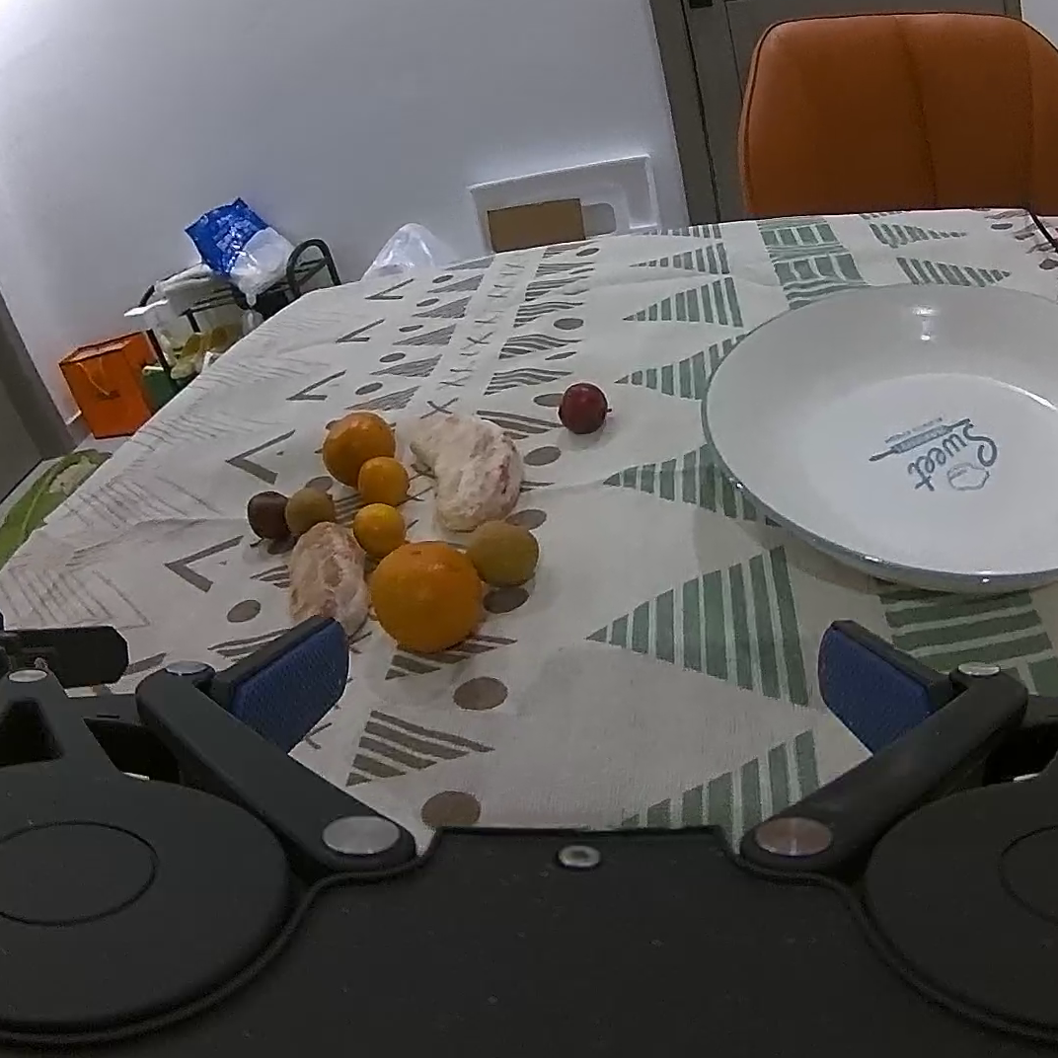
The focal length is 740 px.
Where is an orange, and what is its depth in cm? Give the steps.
Position in the image: (423, 586)
Endpoints: (391, 551), (462, 640)
Apparent size = sqrt((462 - 391)^2 + (640 - 551)^2) = 114 px
Physical size ≈ 4.2 cm
Depth = focal length * physical size / apparent size = 740 * 4.2 / 114 = 27.3 cm
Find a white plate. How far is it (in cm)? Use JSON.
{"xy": [955, 439], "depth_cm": 29.6}
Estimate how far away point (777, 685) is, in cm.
22.4
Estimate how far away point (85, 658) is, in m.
0.190
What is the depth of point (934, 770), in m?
0.065
